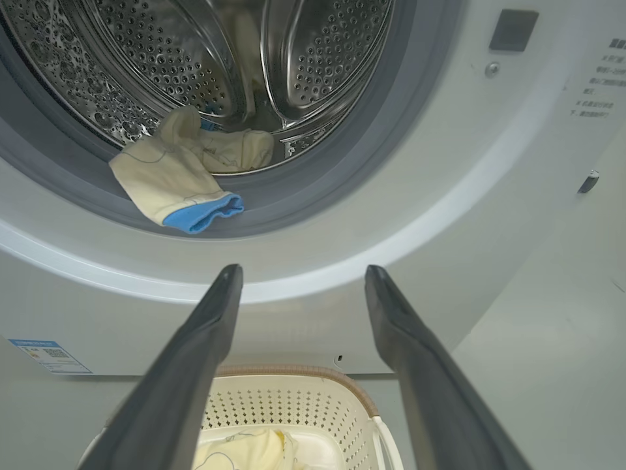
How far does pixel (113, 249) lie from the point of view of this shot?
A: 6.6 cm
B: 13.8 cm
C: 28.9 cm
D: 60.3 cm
C
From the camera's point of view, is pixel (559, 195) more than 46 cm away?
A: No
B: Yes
A
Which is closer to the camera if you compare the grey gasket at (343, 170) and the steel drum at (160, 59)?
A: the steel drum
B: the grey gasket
B
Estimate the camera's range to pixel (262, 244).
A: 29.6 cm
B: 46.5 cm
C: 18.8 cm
A
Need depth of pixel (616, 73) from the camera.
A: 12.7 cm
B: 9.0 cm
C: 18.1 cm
C
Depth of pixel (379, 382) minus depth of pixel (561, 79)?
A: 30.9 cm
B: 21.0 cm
A
